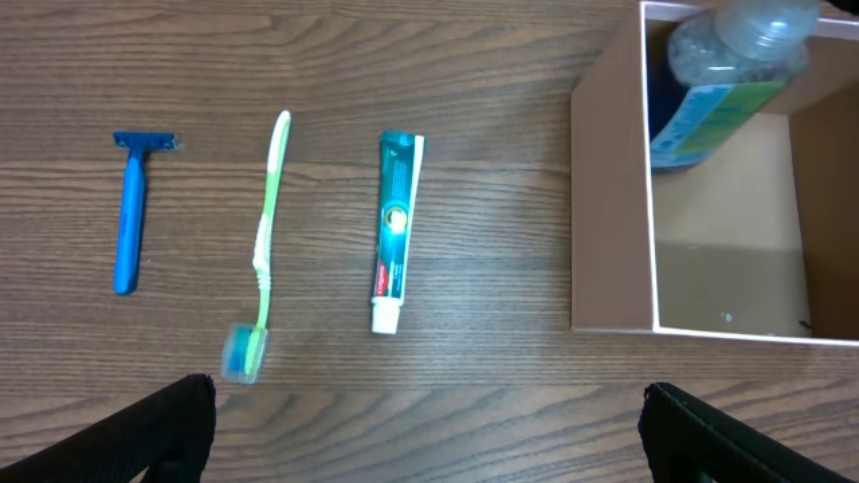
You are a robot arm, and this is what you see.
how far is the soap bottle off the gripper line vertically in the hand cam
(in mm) Go 62 millimetres up.
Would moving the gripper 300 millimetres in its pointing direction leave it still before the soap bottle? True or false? false
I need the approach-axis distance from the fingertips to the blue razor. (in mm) The blue razor is 229 millimetres ahead.
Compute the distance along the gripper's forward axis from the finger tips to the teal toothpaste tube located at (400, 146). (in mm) 245 millimetres.
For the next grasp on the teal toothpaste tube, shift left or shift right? Going by the photo, left.
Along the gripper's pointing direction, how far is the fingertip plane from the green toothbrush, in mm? About 154 millimetres, forward only.
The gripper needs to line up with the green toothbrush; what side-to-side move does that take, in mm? Estimate: 117 millimetres left.
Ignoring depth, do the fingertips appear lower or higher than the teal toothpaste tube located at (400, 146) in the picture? In the picture, the fingertips appear lower than the teal toothpaste tube located at (400, 146).
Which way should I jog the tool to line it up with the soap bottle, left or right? Right, I think.
